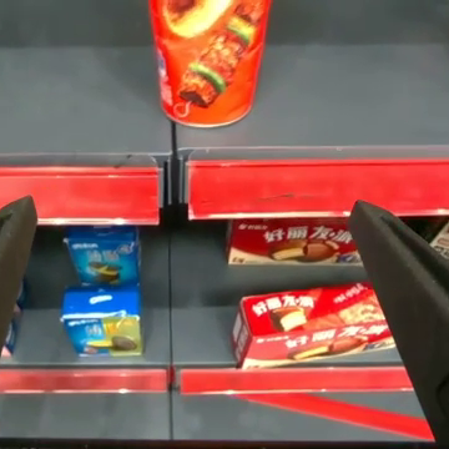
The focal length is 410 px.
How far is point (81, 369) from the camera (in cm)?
59.8
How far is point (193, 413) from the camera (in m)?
0.889
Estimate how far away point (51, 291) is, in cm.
66.9
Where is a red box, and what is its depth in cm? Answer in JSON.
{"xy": [302, 324], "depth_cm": 53.0}
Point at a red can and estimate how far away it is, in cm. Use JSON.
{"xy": [208, 30], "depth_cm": 25.4}
